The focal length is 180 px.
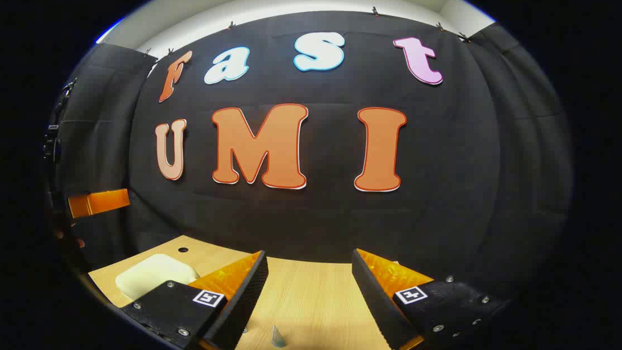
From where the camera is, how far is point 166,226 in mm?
771

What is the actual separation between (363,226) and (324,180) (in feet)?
0.75

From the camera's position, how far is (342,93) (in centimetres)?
50.7

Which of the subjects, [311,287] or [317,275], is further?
[317,275]

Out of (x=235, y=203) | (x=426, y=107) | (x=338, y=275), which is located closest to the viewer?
(x=426, y=107)

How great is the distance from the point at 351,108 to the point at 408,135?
0.680 feet

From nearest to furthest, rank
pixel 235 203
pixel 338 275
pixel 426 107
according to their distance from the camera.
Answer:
pixel 426 107
pixel 338 275
pixel 235 203

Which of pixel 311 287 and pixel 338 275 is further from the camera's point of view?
pixel 338 275

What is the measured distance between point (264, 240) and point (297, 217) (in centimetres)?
19.2

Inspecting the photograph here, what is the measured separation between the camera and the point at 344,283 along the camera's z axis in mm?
498

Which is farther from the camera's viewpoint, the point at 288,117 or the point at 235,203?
the point at 235,203

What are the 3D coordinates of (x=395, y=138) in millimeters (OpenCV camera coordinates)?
(263, -127, 508)

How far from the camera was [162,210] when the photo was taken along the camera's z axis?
0.74 meters

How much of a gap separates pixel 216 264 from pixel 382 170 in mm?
755

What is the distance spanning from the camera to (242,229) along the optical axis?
2.174ft

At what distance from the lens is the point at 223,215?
26.08 inches

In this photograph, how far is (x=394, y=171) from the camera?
528 mm

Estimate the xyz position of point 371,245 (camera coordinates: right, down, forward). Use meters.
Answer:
(0.226, 0.296, 0.593)

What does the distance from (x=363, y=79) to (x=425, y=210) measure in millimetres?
539

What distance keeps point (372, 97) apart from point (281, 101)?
0.29 metres

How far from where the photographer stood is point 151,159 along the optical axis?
69.0 cm

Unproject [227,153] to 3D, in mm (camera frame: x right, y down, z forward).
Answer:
(-300, -88, 595)

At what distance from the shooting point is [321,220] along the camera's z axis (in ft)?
1.96
